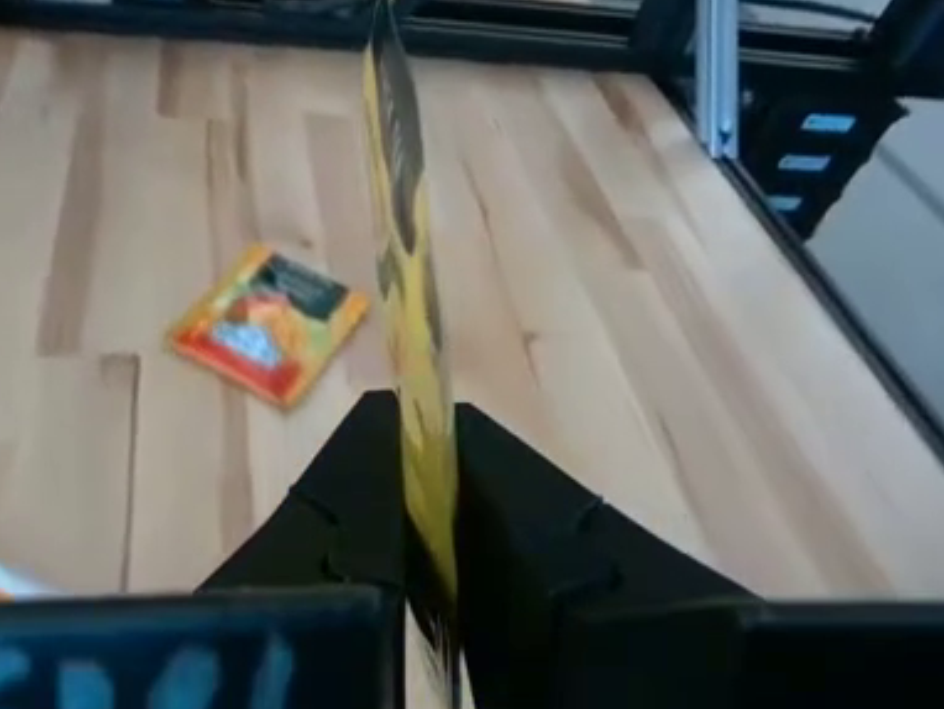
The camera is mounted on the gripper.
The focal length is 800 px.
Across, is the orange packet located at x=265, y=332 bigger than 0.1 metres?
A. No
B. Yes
A
